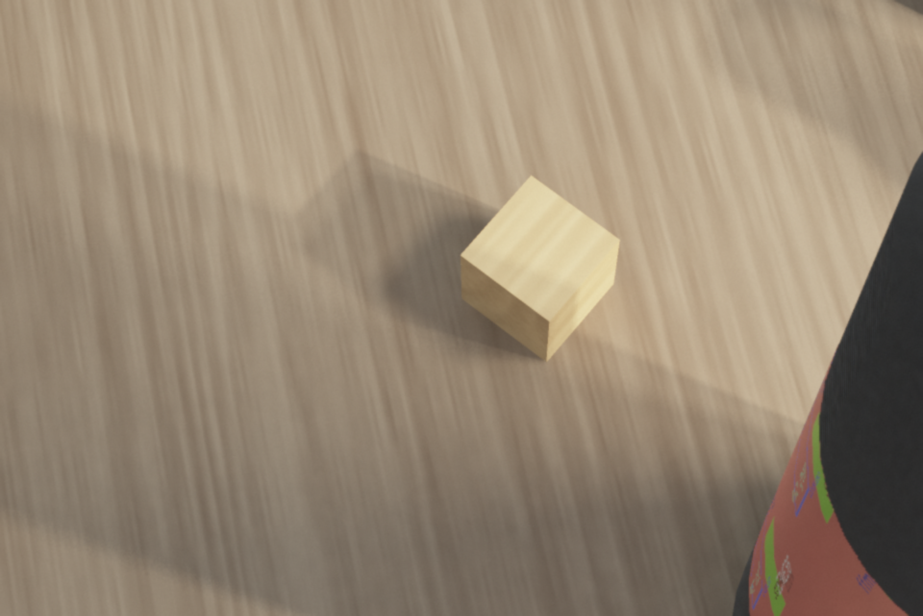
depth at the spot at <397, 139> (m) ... 0.595
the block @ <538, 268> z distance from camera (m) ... 0.548
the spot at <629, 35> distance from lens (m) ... 0.606
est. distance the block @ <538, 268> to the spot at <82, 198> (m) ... 0.133
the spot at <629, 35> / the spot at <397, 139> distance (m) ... 0.073
